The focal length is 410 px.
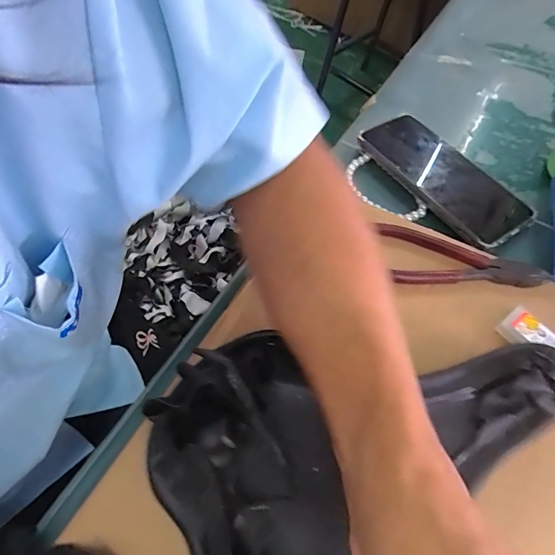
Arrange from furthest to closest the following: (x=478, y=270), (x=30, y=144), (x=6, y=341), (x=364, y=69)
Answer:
(x=364, y=69), (x=478, y=270), (x=6, y=341), (x=30, y=144)

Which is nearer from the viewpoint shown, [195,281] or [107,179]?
[107,179]

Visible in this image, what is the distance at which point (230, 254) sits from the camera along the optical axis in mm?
1127

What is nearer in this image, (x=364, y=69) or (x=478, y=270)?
(x=478, y=270)

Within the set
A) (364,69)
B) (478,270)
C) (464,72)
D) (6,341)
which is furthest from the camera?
(364,69)

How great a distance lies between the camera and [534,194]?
1.324ft

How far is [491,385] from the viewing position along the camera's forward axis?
0.778ft

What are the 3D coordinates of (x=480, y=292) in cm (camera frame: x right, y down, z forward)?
(15.5, 1.1, 31.3)

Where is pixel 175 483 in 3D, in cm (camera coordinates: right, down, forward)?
(-5.1, 10.3, 20.4)

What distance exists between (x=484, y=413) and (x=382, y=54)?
2.20 meters

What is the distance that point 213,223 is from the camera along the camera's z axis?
1.13 metres

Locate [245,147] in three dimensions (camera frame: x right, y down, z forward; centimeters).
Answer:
(-1.5, -6.2, 19.6)

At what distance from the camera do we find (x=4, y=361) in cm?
23.7

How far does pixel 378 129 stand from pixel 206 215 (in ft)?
2.60

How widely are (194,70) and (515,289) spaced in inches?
10.99

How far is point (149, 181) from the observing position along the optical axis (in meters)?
0.20

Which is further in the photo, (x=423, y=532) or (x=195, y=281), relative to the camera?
(x=195, y=281)

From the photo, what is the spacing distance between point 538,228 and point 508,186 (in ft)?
0.16

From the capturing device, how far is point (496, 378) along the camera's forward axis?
238mm

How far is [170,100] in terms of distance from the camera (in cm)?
17.7

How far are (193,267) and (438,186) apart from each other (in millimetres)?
854

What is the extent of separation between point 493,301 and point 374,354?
190 millimetres

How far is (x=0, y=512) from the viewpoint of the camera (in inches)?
13.88
